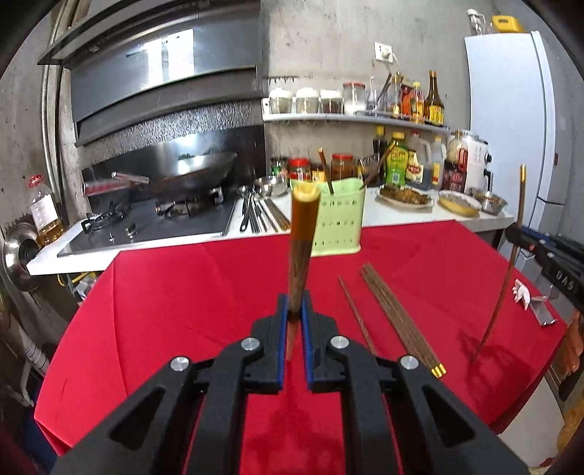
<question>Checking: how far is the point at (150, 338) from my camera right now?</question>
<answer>26.9 centimeters</answer>
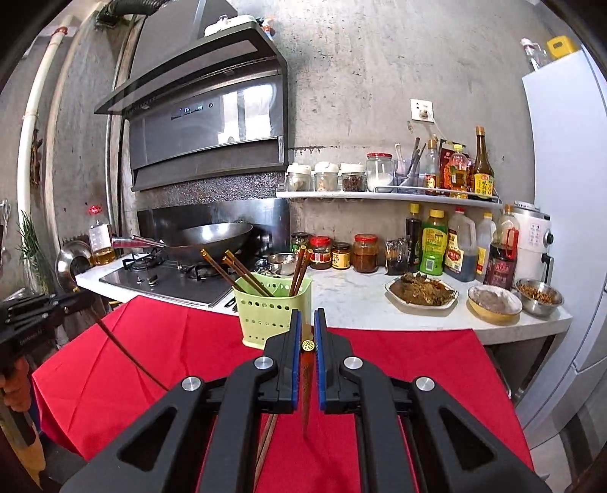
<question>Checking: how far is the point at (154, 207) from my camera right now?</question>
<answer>104.7 centimeters</answer>
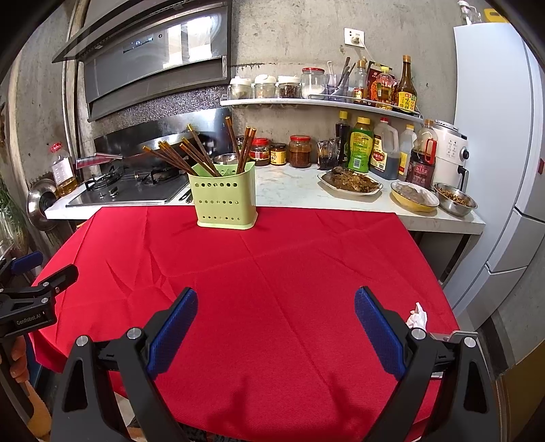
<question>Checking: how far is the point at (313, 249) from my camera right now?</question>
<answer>41.6 centimeters</answer>
